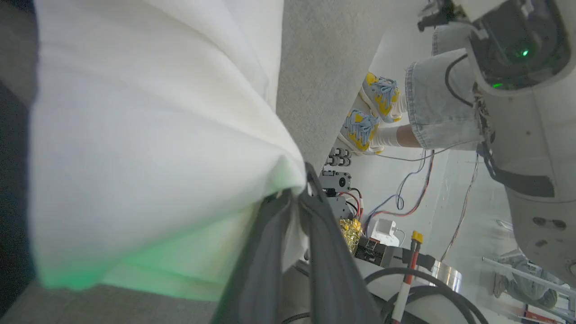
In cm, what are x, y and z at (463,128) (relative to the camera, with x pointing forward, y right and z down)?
(59.9, 49.0, -7.0)

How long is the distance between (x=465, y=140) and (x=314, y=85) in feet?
2.017

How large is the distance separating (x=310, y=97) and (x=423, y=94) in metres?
0.547

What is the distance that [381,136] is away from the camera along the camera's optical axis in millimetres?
872

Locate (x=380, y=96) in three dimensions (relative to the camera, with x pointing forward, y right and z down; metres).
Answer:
(0.943, 0.403, -0.245)

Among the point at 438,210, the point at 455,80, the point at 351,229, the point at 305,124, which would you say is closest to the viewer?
the point at 305,124

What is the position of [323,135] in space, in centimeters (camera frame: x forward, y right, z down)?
(24.9, 4.2, -2.1)

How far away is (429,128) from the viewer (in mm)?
653

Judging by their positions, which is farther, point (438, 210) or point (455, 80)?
point (438, 210)

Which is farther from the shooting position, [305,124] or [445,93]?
[445,93]

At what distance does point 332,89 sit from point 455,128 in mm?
553

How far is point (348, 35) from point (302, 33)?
0.266ft

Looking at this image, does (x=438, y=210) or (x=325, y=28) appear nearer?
(x=325, y=28)

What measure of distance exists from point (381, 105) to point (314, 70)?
82.6 centimetres

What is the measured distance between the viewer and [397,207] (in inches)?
49.61

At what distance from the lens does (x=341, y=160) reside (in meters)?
0.698

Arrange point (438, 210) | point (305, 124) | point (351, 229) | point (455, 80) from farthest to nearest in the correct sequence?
point (438, 210) > point (351, 229) > point (455, 80) > point (305, 124)

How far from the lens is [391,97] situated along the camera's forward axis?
3.113 ft

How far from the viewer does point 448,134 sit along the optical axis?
633 mm

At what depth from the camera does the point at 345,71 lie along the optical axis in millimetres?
271

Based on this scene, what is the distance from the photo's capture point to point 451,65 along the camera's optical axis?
1.890 ft

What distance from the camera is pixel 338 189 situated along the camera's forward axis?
2.223ft

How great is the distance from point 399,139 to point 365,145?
0.128 meters
